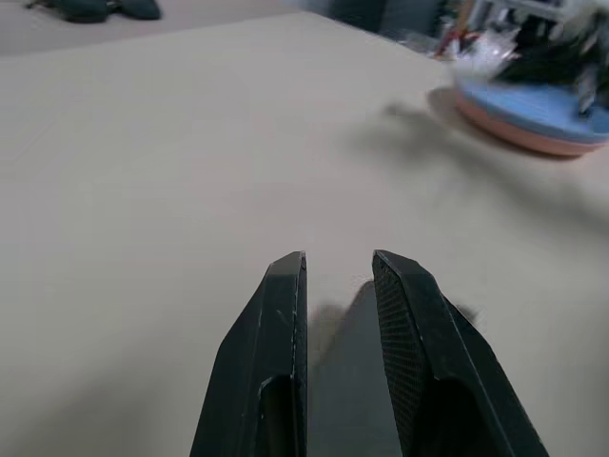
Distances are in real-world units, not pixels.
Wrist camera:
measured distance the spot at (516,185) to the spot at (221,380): 0.35 metres
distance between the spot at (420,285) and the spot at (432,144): 0.32 metres
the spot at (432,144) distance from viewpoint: 0.36 metres
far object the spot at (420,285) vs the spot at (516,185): the spot at (516,185)
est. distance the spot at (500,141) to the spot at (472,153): 0.06 metres
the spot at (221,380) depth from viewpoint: 0.06 metres
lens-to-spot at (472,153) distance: 0.36 metres
